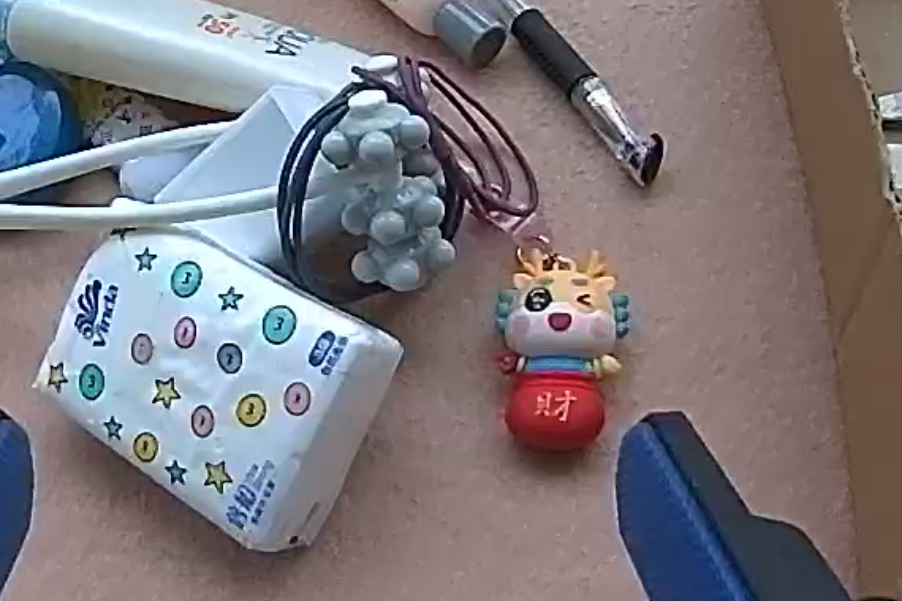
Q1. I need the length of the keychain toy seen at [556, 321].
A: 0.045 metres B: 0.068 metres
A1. A: 0.045 metres

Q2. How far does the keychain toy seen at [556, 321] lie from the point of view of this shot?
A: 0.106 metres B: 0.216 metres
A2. B: 0.216 metres

